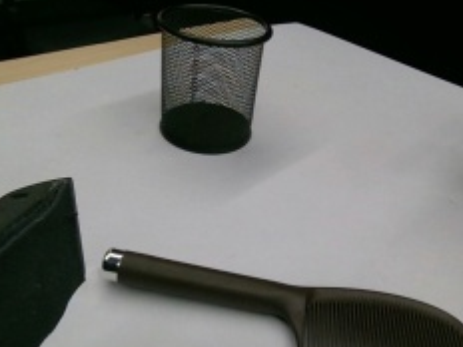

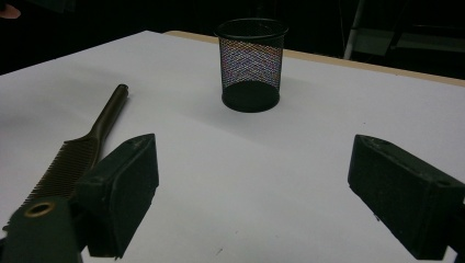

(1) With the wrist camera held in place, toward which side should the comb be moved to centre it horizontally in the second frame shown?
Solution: Right
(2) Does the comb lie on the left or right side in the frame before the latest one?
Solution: Right
